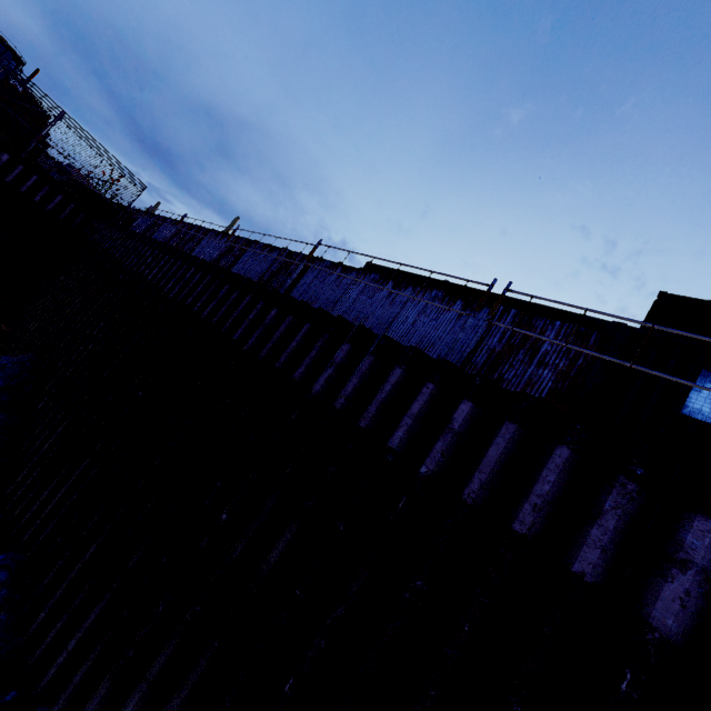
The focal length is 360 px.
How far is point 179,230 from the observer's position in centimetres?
1833

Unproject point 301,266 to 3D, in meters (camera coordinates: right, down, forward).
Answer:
(-1.08, -1.79, 7.12)

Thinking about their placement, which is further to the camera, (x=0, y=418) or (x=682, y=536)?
(x=0, y=418)

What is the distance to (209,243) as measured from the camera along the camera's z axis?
15.7m

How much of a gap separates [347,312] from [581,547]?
721 centimetres

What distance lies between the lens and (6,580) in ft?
20.0

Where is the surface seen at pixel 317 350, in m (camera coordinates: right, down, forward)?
(-0.59, -0.08, 5.47)

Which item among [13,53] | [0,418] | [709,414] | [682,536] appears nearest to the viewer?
[682,536]

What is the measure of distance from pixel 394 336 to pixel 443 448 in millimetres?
4530

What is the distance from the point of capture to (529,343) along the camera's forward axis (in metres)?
6.50

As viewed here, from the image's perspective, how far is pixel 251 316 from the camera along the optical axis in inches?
267

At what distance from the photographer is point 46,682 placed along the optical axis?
486 cm

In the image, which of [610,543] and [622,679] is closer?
[622,679]

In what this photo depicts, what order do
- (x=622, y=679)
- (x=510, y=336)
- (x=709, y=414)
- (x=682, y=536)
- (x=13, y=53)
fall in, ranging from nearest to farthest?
(x=622, y=679), (x=682, y=536), (x=709, y=414), (x=510, y=336), (x=13, y=53)

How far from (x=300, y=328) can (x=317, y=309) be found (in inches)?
18.7

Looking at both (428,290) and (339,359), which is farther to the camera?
(428,290)

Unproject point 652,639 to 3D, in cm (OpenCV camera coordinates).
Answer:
(206, 196, 246)

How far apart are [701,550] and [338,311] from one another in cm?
789

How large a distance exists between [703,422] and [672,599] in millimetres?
3473

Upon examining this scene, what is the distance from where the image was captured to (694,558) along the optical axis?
2.55 m

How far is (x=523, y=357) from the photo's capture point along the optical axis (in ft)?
21.1

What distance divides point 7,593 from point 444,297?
31.7 ft

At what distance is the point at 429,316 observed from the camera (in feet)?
25.9
